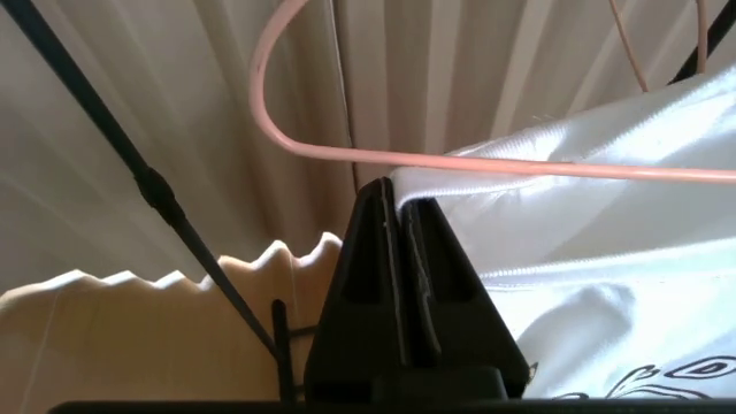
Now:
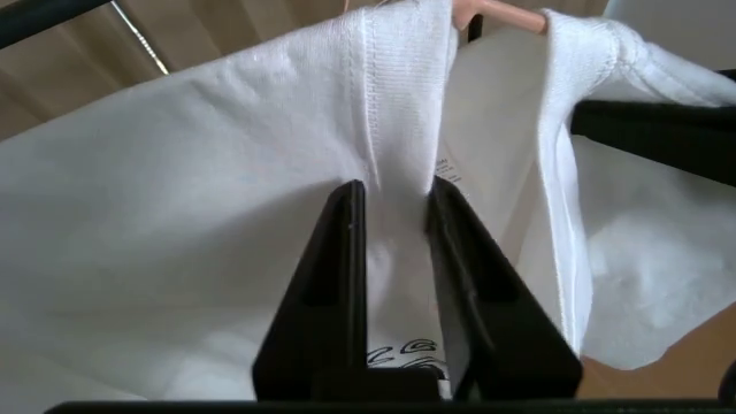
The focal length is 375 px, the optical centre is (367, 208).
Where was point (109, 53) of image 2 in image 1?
out of view
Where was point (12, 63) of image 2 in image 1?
out of view
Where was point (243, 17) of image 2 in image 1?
out of view
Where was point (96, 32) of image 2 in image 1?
out of view
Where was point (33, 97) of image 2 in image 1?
out of view
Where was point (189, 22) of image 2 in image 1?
out of view
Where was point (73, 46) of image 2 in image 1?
out of view
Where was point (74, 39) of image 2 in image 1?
out of view
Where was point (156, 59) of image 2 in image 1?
out of view
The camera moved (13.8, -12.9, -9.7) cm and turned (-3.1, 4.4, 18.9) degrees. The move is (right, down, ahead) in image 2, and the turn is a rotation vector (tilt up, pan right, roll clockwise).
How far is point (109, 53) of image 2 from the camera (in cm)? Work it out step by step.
Match in image 1: out of view, so can't triangulate
Estimated depth ≈ 69.6 cm
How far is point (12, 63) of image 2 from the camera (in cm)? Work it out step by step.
Match in image 1: out of view, so can't triangulate
Estimated depth ≈ 63.8 cm
